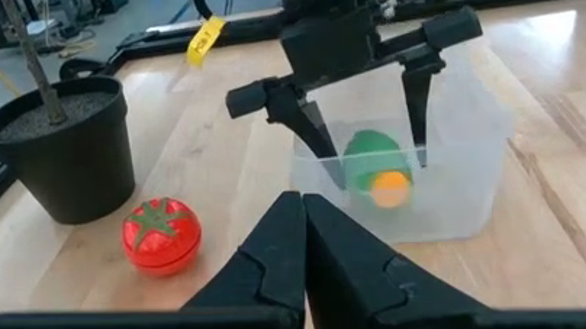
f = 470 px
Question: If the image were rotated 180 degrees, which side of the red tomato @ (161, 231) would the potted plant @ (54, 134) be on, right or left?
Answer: Right

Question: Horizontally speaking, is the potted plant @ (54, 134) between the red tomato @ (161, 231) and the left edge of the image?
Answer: Yes

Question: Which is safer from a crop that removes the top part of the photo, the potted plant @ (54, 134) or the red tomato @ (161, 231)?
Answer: The red tomato

